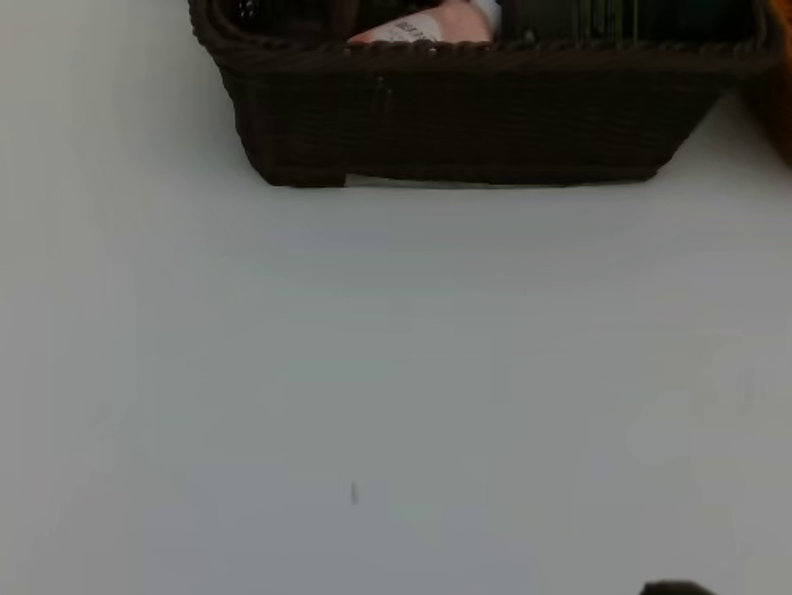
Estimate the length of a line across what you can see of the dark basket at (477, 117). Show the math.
Physical span ≈ 24.3 cm
Edges: (227, 93), (723, 93)
Apparent span = 723 − 227 = 496 px
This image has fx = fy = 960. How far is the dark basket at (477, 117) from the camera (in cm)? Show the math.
Depth = focal length × physical span ÷ apparent span = 960 × 24.3 ÷ 496 = 47.0 cm
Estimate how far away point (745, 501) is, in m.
0.430
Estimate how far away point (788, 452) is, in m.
0.448
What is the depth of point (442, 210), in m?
0.526
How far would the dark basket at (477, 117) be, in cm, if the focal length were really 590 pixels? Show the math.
Depth = focal length × physical span ÷ apparent span = 590 × 24.3 ÷ 496 = 28.9 cm
